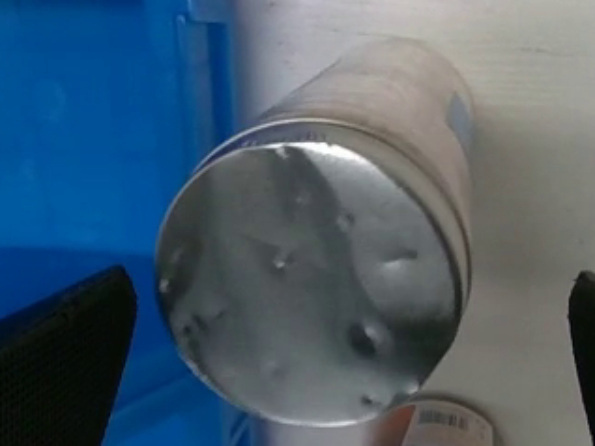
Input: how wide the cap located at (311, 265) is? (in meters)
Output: 0.054 m.
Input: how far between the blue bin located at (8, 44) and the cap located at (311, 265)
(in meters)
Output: 0.211 m.
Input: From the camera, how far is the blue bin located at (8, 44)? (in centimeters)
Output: 27.8 cm.
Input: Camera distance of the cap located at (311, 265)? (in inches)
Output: 5.0 in.
